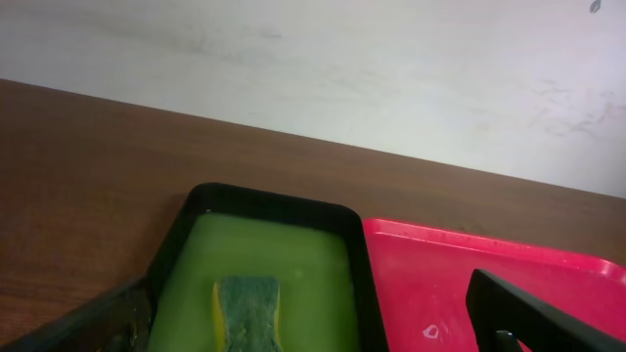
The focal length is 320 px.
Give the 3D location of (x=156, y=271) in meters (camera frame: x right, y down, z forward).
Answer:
(-0.128, 0.076, 0.255)

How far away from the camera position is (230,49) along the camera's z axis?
553 millimetres

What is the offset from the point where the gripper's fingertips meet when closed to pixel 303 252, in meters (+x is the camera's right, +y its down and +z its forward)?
(-0.011, 0.048, 0.248)

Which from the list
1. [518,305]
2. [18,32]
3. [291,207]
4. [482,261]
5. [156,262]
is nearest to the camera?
[518,305]

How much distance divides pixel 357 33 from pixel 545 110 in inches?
16.30

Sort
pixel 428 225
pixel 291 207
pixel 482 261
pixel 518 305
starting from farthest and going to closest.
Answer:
pixel 428 225, pixel 482 261, pixel 291 207, pixel 518 305

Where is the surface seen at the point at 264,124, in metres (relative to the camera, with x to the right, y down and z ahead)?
(-0.098, -0.102, 0.624)

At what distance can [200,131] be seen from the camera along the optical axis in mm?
542

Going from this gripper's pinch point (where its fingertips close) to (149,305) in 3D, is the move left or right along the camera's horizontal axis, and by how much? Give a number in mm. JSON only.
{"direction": "left", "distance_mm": 47}

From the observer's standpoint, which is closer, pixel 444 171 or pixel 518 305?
pixel 518 305

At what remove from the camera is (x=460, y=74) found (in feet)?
1.932

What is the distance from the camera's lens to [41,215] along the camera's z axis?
308 millimetres

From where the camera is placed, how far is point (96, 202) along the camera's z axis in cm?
34.0

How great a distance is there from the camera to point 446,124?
63.6 centimetres

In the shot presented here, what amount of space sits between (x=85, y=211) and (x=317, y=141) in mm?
400

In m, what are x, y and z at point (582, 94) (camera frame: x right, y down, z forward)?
(0.526, -0.162, 0.617)

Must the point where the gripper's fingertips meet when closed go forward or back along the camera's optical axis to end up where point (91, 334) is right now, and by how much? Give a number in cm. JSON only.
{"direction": "back", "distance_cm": 2.7}

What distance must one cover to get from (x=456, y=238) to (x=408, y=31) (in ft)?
1.176

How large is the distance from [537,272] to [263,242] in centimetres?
35.8

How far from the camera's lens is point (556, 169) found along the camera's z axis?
0.699 meters

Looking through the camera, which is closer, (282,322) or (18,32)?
(282,322)

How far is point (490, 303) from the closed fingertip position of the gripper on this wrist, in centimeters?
4.9

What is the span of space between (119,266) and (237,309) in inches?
4.85

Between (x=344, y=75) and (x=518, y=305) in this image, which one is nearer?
(x=518, y=305)

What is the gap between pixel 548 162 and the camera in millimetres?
690

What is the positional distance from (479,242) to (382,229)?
5.39 inches

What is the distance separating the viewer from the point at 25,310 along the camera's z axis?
230 millimetres
